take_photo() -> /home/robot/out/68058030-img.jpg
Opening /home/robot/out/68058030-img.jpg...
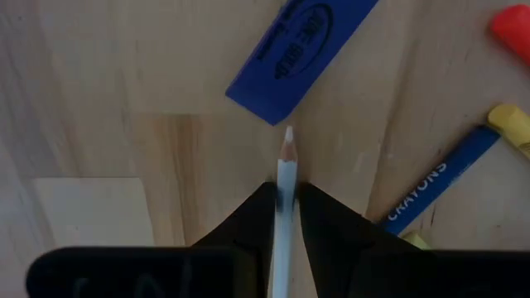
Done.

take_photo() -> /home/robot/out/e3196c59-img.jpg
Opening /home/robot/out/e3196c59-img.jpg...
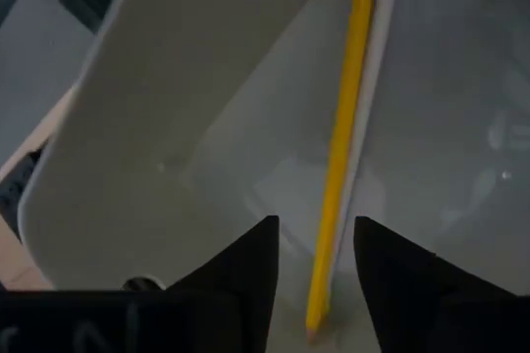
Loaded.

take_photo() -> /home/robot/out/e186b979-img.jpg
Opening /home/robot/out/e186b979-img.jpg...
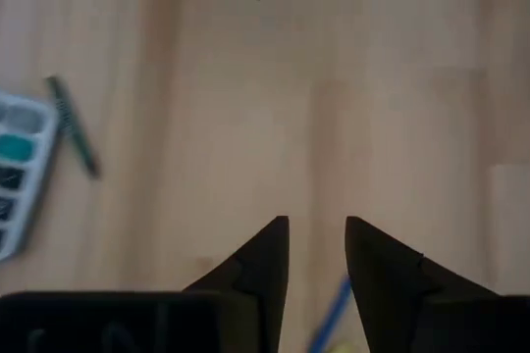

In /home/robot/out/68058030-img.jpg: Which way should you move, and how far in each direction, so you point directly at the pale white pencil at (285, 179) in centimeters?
0.3 centimetres to the left, 1.0 centimetres up.
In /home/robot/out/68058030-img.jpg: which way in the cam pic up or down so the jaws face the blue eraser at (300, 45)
Up.
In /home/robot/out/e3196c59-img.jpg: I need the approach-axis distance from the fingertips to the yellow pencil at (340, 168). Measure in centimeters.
4.3 centimetres.
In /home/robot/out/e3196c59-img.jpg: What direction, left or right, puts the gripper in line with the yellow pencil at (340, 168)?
Right.
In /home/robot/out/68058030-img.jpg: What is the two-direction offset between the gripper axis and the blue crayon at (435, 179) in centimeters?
5.5 centimetres to the right, 1.0 centimetres up.
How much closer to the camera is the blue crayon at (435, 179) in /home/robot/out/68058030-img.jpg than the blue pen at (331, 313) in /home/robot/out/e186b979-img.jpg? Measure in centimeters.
12.4 centimetres.
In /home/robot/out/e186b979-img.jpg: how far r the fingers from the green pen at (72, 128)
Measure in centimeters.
22.5 centimetres.
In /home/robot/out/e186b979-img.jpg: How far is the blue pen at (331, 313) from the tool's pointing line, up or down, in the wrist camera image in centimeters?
11.3 centimetres down.
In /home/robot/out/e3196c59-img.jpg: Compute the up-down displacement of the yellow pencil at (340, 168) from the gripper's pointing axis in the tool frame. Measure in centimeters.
1.0 centimetres up.
